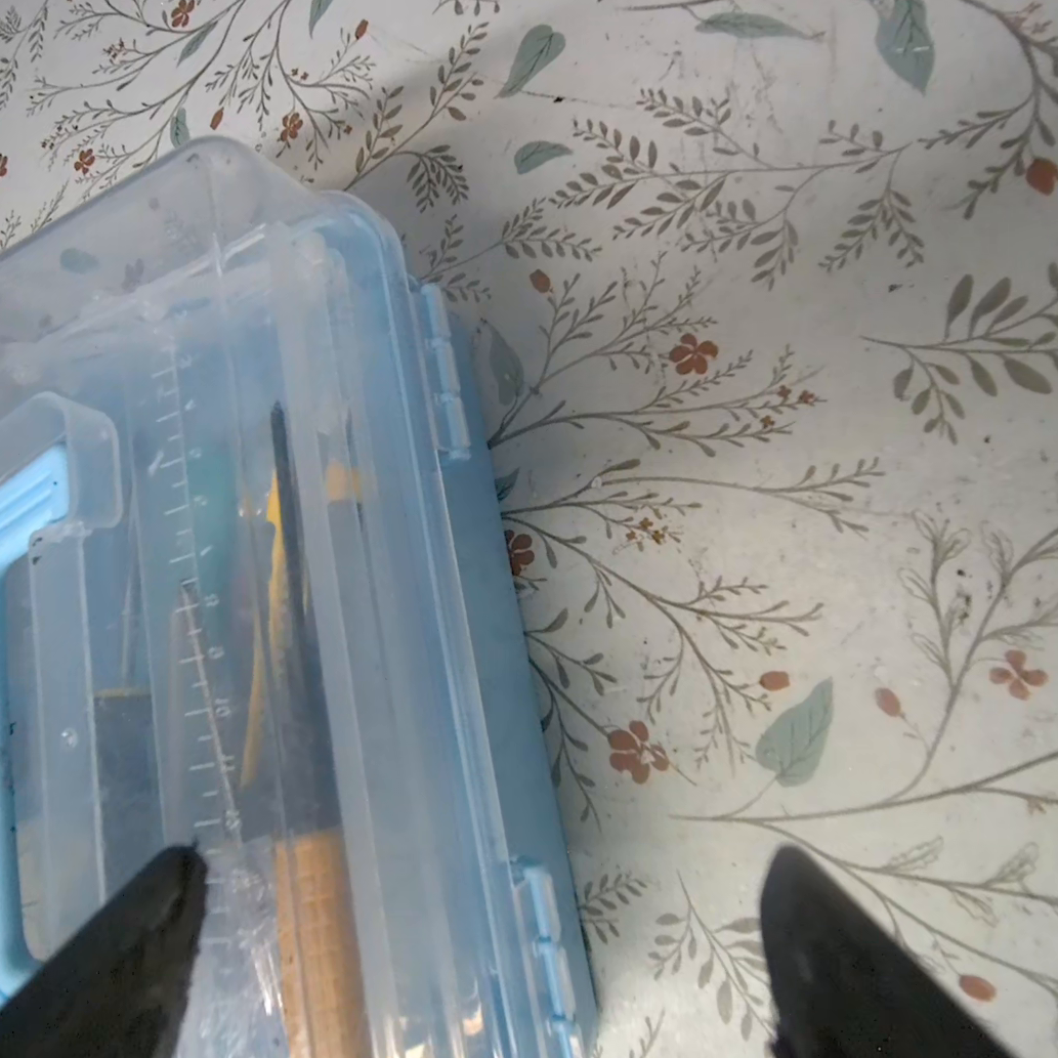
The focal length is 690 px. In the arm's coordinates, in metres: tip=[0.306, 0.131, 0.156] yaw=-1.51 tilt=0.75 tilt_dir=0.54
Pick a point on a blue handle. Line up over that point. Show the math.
Blue handle: pixel (23, 506)
Where the gripper would land: (652, 735)
Gap right in the image ≈ -0.132 m
Gap up in the image ≈ 0.061 m
Image right, in the arm's axes = (cos(yaw), sin(yaw)) = (cos(-1.51), sin(-1.51)) = (0.061, -0.998)
Image up, in the arm's axes = (-sin(yaw), cos(yaw)) = (0.998, 0.061)
Move = gap right * image right + gap up * image up = -0.132 * (0.061, -0.998) + 0.061 * (0.998, 0.061) = (0.053, 0.135) m
New position = tip + move = (0.306, 0.131) + (0.053, 0.135) = (0.359, 0.266) m
Distance to move = sqrt(0.053^2 + 0.135^2) = 0.145 m
Lined up to begin with (within 0.02 m)? 0.145 >= 0.02, so no
